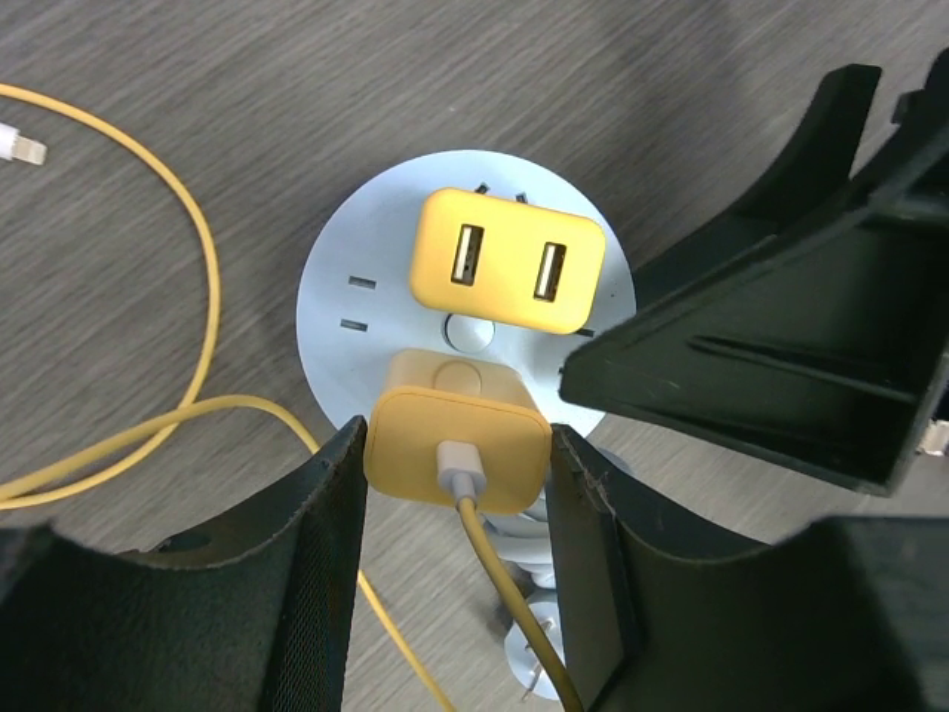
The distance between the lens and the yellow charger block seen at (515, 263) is 13 cm.
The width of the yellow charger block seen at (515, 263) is 3 cm.
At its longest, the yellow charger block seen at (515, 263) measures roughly 4 cm.
